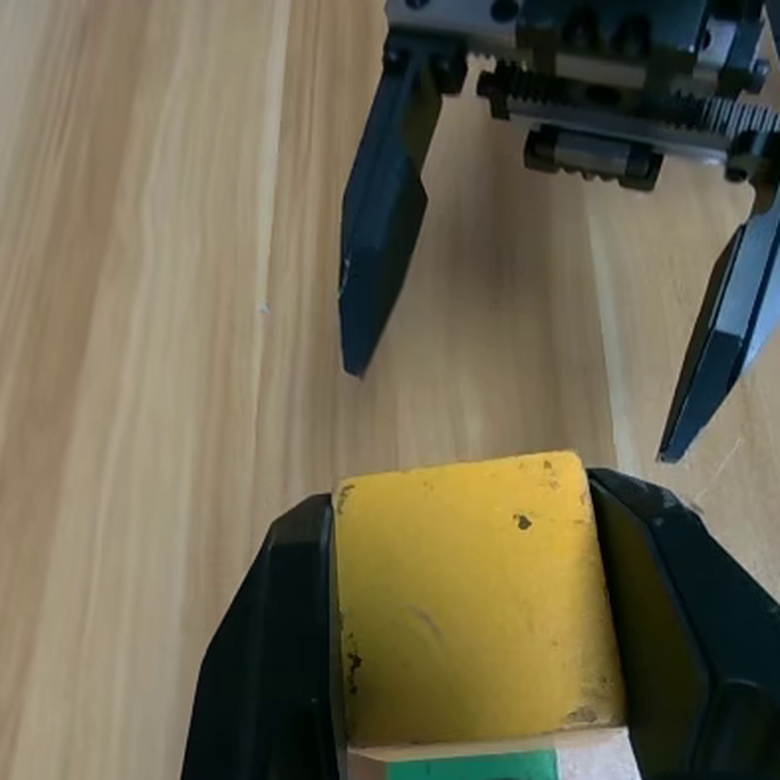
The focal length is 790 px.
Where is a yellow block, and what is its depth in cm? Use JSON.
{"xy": [477, 596], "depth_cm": 10.8}
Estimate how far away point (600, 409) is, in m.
0.294
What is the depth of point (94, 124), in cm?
39.4
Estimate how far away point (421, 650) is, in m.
0.107
